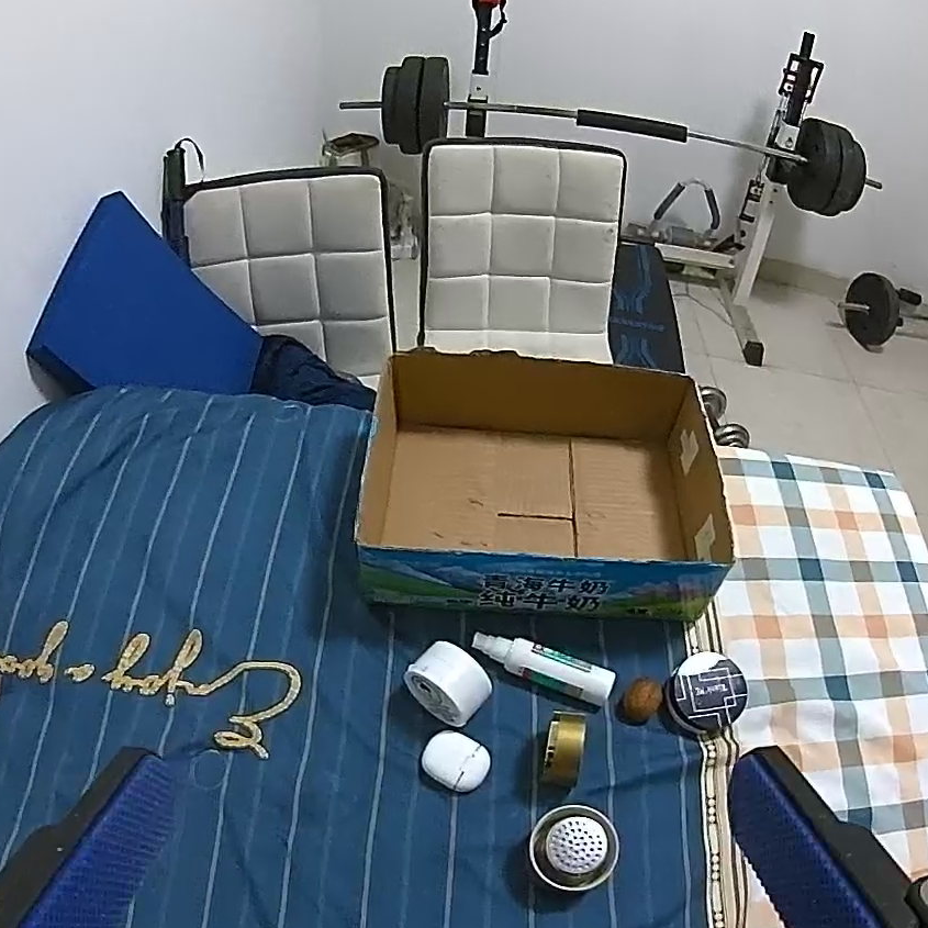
Q: Where should a robot be, right or left of the blue striped cloth near column 137, row 576, to pull it away from the side edge of the picture it's nearest?
[a] left
[b] right
A: [b] right
Q: When the black round tin near column 708, row 693 is dragged toward the photo's centre, which side of it leads, right or left?
[a] right
[b] left
A: [b] left
